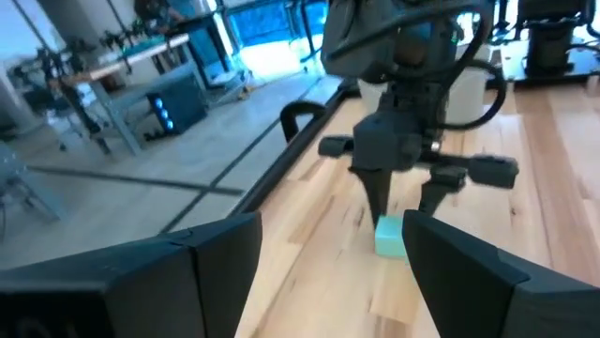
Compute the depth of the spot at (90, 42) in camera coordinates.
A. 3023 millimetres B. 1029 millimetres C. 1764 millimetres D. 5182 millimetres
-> A.
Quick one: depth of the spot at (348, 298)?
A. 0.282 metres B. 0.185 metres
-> A.
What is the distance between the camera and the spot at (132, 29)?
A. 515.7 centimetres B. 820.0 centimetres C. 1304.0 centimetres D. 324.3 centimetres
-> D.
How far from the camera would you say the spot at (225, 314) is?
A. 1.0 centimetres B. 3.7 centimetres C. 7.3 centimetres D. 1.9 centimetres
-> C.
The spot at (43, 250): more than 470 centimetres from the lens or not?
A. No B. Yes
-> A.
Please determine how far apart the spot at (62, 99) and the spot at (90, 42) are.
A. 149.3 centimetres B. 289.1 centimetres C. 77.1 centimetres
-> C.
